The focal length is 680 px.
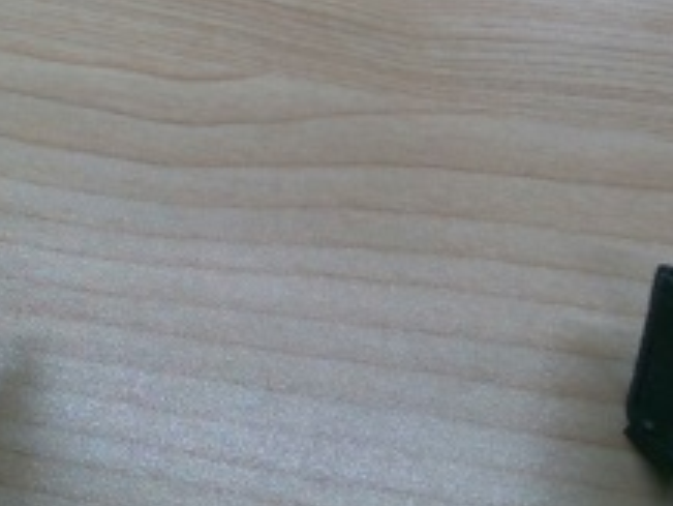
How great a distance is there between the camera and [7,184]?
0.106 metres

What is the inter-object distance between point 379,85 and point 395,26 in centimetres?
1.5

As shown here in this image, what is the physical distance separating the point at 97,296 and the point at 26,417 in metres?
0.020

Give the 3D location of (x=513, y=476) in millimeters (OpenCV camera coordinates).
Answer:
(24, 30, 96)

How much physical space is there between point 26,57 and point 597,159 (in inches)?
4.07

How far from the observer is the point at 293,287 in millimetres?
104

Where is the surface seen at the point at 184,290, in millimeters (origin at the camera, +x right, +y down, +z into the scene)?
(-23, 6, 102)

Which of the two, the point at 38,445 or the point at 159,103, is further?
the point at 159,103

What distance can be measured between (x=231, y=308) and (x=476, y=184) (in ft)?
0.152

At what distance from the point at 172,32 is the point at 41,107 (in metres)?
0.028

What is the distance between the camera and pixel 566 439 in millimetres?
99

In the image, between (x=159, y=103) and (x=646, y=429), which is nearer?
(x=646, y=429)

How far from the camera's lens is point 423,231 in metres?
0.112

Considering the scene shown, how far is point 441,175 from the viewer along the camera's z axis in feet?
0.383

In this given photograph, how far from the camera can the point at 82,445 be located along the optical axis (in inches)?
3.54

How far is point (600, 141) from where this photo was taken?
124 mm

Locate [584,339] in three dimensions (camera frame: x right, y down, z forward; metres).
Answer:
(0.036, 0.013, 0.107)

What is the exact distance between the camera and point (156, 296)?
0.331 feet

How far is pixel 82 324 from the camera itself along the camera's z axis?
9.8 centimetres

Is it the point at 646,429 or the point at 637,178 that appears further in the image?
the point at 637,178
